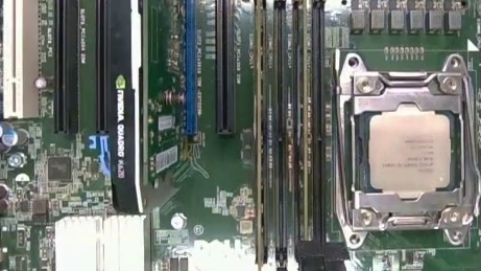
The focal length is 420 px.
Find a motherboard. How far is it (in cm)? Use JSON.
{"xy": [218, 76], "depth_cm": 21.5}
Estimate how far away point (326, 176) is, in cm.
22.0
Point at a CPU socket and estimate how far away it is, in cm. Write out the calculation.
Location: (406, 168)
Endpoints: (407, 72), (407, 229)
Apparent size = 229 − 72 = 157 px
Actual size ≈ 8.3 cm
Depth = focal length × actual size / apparent size = 420 × 8.3 / 157 = 22.2 cm
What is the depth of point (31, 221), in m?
0.213
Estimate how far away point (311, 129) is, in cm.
21.9
